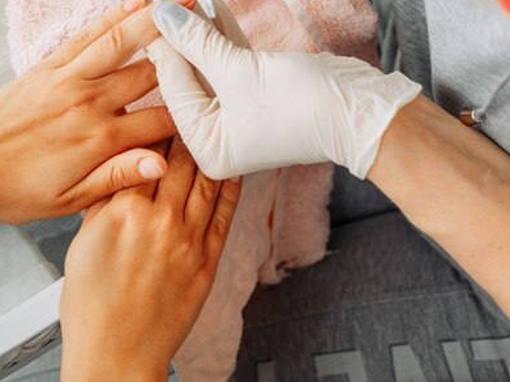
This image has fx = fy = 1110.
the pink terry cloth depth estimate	623 mm
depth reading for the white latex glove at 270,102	559 mm
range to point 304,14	610 mm
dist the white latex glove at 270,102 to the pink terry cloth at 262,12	81 mm
